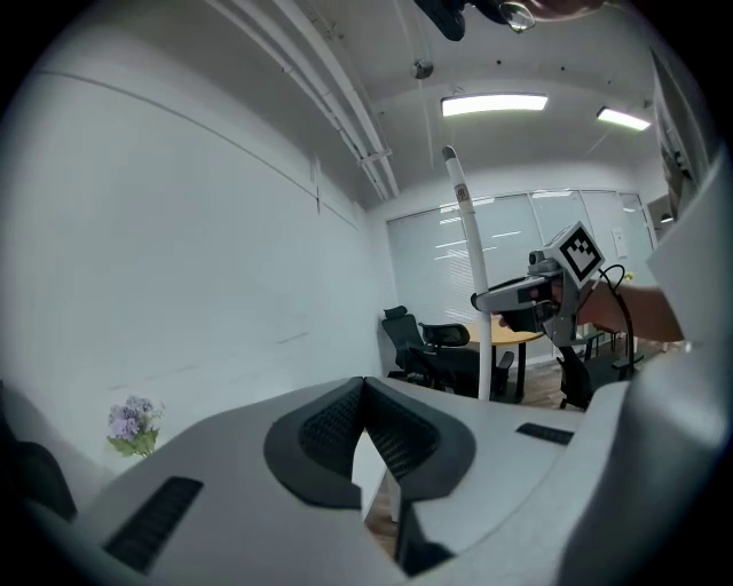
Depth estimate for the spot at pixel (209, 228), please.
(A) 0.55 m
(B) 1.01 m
(A)
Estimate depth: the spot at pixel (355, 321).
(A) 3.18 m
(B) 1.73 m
(B)
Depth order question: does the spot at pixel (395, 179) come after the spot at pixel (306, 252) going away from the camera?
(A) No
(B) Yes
(B)
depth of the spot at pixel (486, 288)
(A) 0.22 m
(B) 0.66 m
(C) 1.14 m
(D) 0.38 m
(A)
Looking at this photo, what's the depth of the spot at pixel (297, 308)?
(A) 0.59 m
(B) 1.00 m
(B)
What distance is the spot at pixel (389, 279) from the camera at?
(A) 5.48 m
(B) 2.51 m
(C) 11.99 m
(B)
